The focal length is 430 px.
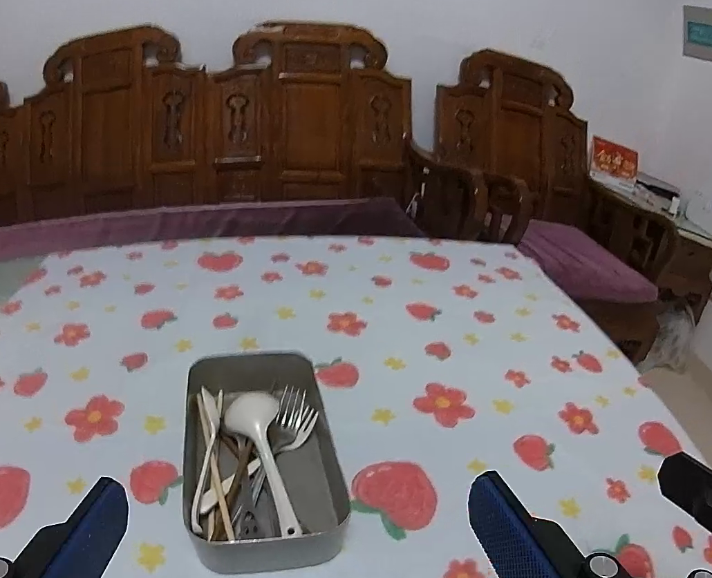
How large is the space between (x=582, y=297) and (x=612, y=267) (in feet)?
0.85

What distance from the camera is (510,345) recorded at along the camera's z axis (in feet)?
1.91

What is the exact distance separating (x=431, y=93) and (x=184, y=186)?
0.94 metres

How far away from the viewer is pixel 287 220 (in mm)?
1244

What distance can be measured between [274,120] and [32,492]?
1.32 m

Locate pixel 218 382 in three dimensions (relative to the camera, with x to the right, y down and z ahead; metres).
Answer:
(-0.143, 0.095, 0.416)

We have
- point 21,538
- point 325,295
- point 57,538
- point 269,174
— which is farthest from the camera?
point 269,174

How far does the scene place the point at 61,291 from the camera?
1.941 feet

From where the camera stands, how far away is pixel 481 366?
528mm

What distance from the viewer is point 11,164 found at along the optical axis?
1152 millimetres

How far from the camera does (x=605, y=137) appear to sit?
158.2cm

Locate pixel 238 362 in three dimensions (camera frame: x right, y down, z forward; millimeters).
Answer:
(-118, 73, 414)

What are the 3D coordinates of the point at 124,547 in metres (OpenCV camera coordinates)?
(-0.182, 0.202, 0.254)

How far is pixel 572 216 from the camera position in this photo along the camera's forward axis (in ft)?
5.31

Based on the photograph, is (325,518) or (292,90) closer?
(325,518)

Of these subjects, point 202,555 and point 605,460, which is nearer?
point 202,555

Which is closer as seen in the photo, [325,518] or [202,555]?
[202,555]

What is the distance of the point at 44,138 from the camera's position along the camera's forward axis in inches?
45.98

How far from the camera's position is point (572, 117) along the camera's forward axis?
1.53 metres

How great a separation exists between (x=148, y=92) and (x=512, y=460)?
147.2cm

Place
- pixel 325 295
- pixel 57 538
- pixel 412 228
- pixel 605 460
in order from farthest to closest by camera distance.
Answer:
pixel 412 228 > pixel 325 295 > pixel 605 460 > pixel 57 538

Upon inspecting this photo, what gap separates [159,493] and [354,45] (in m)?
1.47

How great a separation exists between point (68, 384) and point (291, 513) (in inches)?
12.47
